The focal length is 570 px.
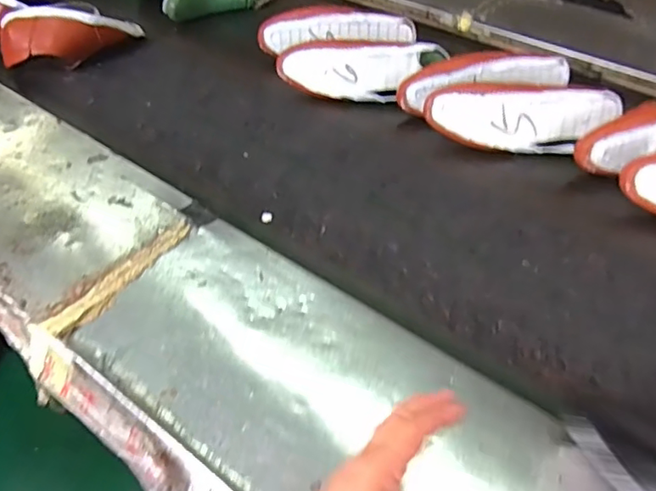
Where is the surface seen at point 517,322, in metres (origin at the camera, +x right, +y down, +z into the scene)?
(0.207, 0.084, 0.633)

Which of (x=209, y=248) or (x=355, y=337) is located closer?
(x=355, y=337)

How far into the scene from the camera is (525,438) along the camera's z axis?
1.635 ft

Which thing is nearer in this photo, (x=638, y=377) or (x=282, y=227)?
(x=638, y=377)

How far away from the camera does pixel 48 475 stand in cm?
120.3

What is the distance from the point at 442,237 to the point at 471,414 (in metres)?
0.259

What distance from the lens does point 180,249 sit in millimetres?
651

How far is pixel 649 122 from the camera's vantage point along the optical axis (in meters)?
0.769

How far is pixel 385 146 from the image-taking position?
2.833 feet

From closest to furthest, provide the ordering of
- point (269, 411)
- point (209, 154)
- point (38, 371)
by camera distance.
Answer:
point (269, 411) → point (38, 371) → point (209, 154)

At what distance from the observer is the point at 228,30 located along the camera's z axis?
3.759 ft

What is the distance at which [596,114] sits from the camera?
32.31 inches

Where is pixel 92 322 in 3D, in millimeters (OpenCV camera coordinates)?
(-241, 79, 581)

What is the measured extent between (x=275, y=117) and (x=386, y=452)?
0.668m

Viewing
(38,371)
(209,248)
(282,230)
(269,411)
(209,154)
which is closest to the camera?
(269,411)

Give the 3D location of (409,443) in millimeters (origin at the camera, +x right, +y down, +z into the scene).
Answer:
(49, 119, 349)

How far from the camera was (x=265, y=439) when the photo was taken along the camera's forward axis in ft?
1.640

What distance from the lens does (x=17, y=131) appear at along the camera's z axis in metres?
0.802

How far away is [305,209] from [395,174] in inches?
5.72

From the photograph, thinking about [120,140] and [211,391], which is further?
[120,140]

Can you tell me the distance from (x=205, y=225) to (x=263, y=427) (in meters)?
0.264

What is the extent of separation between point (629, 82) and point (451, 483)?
80.7 centimetres

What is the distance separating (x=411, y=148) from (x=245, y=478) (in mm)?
551
